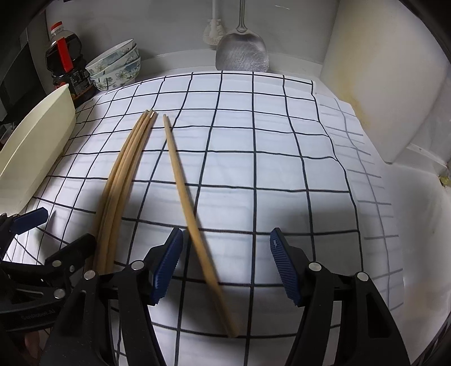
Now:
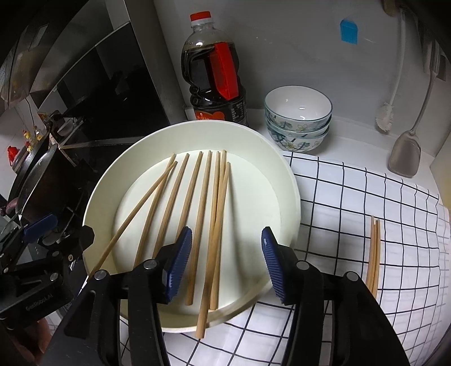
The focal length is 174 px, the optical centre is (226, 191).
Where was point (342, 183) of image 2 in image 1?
[132, 95]
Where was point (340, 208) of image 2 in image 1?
[124, 114]
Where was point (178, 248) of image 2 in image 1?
on the gripper
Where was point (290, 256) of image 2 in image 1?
on the gripper
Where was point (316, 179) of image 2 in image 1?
[111, 100]
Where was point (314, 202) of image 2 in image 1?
[104, 117]
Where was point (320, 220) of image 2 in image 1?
[100, 128]
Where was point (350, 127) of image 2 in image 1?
[180, 57]
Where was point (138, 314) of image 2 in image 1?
on the gripper
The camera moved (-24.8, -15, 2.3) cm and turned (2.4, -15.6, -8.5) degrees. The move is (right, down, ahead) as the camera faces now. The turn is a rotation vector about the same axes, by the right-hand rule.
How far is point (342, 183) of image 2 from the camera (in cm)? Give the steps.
Same point in image 1: (132, 95)
Lens distortion: too large to triangulate
Estimated depth ≈ 23.5 cm
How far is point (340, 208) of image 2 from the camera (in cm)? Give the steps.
Same point in image 1: (124, 114)
Lens distortion: too large to triangulate
Estimated depth ≈ 22.5 cm
